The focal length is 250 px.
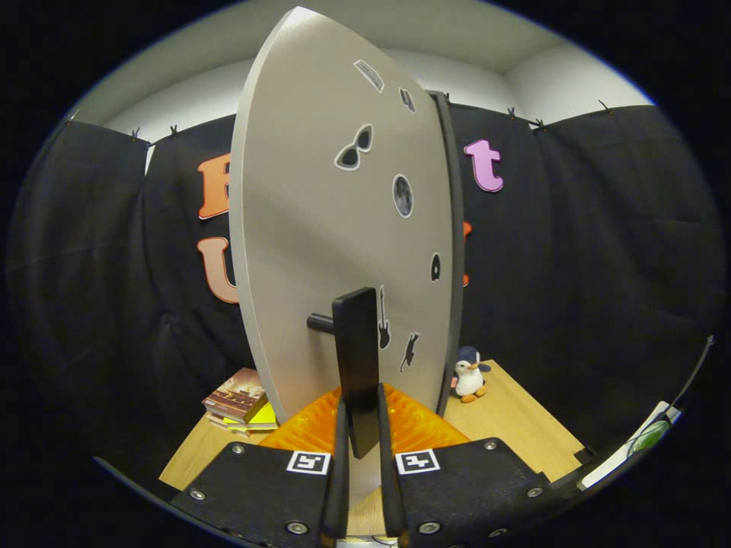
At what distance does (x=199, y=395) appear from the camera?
32.45 inches

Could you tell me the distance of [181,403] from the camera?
0.73 meters

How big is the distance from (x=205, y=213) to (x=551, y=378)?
1.83 metres

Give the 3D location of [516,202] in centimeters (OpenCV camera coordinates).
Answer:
(65.1, -36.5, 89.8)

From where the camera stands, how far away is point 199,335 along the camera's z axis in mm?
835

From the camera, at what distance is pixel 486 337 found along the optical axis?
3.203ft

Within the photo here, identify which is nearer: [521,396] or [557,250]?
[521,396]

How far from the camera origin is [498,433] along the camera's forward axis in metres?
0.51

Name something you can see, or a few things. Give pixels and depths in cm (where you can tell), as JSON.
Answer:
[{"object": "small toy penguin", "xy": [470, 374], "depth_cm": 73.4}, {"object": "flat black handle", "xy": [358, 358]}, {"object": "shoe cabinet door", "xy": [322, 251]}, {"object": "wooden table", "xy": [519, 427], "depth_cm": 50.7}]

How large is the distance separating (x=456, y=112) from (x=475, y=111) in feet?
0.35

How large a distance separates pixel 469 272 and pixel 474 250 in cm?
10.7

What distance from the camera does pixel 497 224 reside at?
0.92 m

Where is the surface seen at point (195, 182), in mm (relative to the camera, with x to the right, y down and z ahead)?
(-684, -434, 771)

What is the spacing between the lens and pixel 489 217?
0.91 metres

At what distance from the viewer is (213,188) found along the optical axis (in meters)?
0.77

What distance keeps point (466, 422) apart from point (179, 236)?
129.3 centimetres
